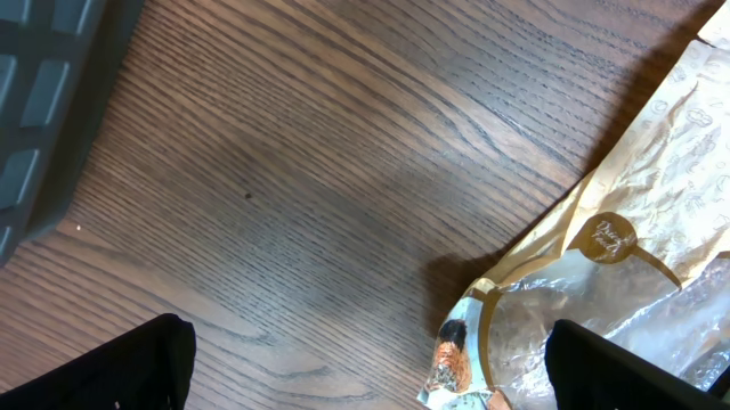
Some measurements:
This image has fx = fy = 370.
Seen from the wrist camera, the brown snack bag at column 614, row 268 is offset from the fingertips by 4.3 inches to the right.
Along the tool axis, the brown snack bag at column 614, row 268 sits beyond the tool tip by 2.4 inches.
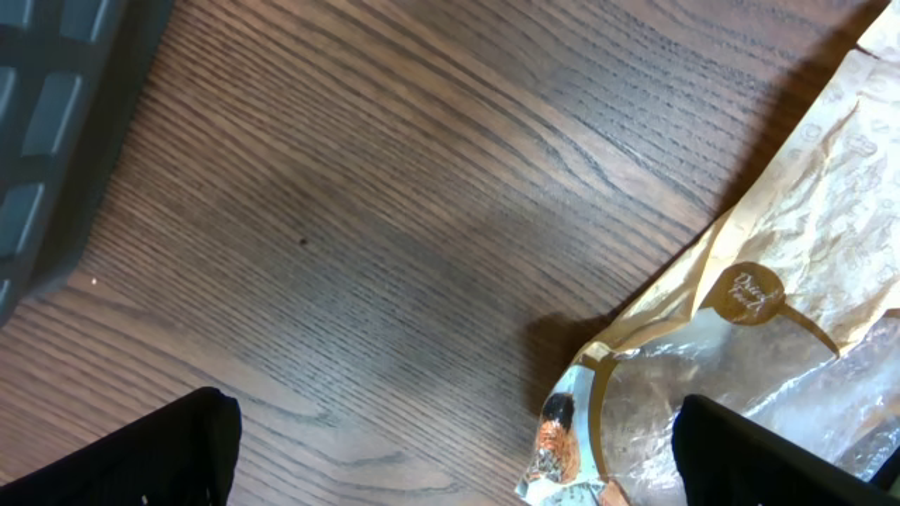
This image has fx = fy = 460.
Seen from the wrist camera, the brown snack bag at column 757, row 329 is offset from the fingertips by 4.3 inches to the right.
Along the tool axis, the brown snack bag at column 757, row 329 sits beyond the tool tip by 2.4 inches.
